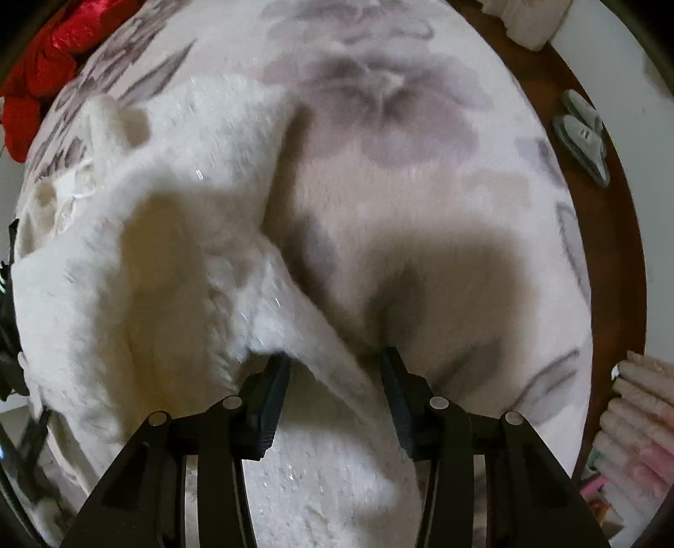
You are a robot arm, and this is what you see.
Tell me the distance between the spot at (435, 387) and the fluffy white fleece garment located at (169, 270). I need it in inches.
Around 6.0 inches
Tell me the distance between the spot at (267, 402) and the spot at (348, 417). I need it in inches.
Around 2.0 inches
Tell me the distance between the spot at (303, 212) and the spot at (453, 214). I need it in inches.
Around 3.3 inches
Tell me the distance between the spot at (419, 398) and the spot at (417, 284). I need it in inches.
Around 2.4 inches
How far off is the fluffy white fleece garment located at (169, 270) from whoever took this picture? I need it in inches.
Around 4.6 inches
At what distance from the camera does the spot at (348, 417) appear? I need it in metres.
Around 0.114 metres
